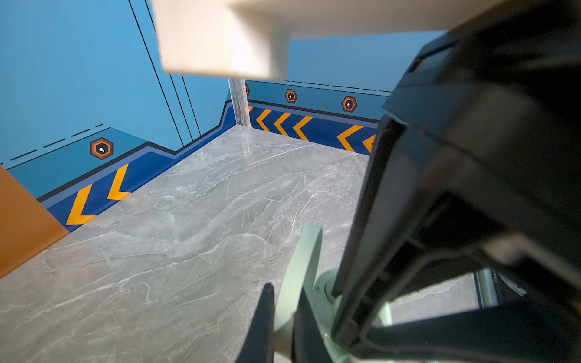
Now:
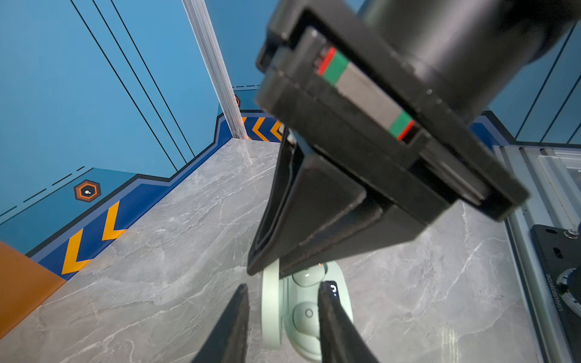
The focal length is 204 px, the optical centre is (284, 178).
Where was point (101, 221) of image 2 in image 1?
[109, 181]
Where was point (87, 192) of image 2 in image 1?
[101, 150]
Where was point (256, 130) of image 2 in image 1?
[260, 120]
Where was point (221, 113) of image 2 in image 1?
[229, 99]
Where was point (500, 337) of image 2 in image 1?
[453, 297]
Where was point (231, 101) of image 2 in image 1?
[240, 90]
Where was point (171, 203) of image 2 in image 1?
[177, 174]
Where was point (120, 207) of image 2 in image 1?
[128, 170]
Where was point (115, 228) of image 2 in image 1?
[120, 189]
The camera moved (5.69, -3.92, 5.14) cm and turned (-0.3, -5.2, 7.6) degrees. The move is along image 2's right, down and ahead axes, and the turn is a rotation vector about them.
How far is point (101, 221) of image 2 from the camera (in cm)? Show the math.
In image 1: (109, 181)
Lens distortion: small
Corrected for the turn = (109, 181) rotated by (0.3, 5.2, -7.6) degrees = (141, 200)
Shift in x = 141 - 101 = 40 px
Pixels from centre = 141 - 284 = -143 px
Depth = (focal length × move right - pixels from centre × move ahead) / shift = (204 × 5.69 - (-143) × 5.14) / 40 = (1160.76 - (-735.02)) / 40 = 1895.78 / 40 = 47.4 cm
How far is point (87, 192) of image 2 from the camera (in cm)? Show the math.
In image 1: (101, 150)
Lens distortion: small
Corrected for the turn = (101, 150) rotated by (0.3, 5.2, -7.6) degrees = (130, 173)
Shift in x = 130 - 87 = 43 px
Pixels from centre = 130 - 284 = -154 px
Depth = (focal length × move right - pixels from centre × move ahead) / shift = (204 × 5.69 - (-154) × 5.14) / 43 = (1160.76 - (-791.56)) / 43 = 1952.32 / 43 = 45.4 cm
